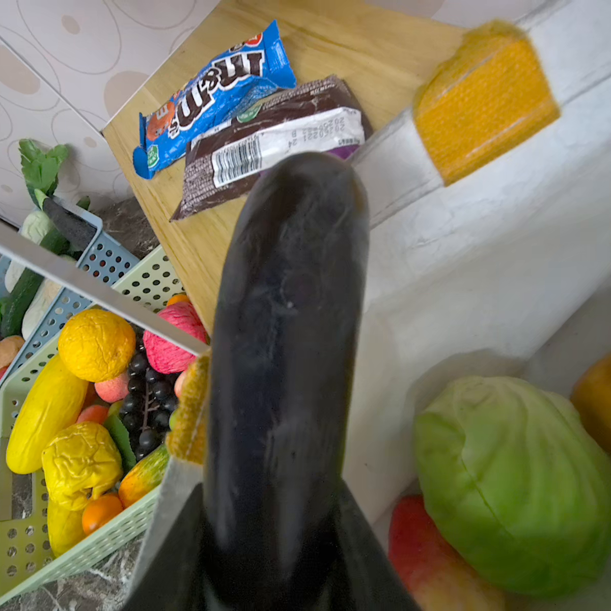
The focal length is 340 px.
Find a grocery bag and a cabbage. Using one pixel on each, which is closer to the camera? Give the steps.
Grocery bag: pixel (470, 254), depth ≈ 13.4 cm
Cabbage: pixel (511, 486), depth ≈ 15.6 cm
Compare the depths: 13.4 < 15.6
Closer to the camera: grocery bag
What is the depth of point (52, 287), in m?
0.440
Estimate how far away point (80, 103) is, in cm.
46.3
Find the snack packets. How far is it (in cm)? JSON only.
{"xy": [216, 95], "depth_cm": 22.0}
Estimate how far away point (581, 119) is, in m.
0.103
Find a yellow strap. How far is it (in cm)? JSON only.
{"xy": [190, 412], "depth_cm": 10.3}
